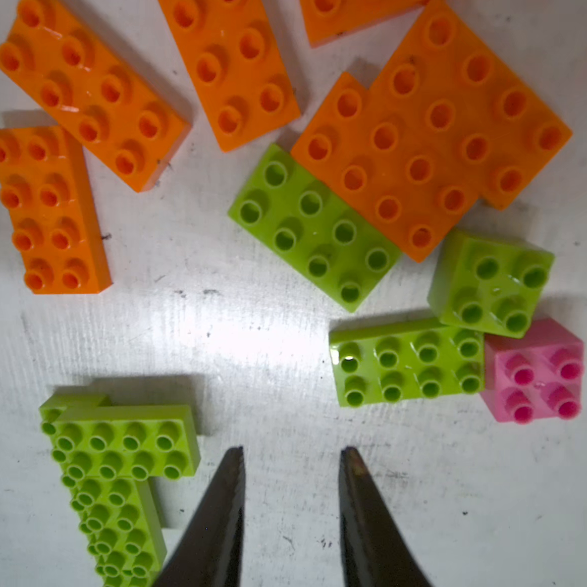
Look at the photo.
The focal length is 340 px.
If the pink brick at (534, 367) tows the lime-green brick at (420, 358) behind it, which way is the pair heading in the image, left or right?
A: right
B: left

A

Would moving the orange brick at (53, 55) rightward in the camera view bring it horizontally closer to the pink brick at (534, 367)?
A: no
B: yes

B

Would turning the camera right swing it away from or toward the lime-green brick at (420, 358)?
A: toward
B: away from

A

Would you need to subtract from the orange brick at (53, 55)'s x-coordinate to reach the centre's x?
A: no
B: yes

A

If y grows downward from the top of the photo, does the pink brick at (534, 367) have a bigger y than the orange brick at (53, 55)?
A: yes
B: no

A

